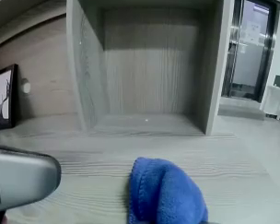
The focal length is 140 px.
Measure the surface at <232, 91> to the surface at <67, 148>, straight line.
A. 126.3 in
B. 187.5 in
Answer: A.
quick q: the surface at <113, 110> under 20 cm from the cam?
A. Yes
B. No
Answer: B.
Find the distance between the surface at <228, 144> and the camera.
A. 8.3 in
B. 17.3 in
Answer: A.
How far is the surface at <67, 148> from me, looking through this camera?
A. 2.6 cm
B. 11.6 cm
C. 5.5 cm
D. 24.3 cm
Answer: D.
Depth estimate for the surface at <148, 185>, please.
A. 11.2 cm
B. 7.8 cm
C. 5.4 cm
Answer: A.
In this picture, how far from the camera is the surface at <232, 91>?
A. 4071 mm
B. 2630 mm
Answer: B.
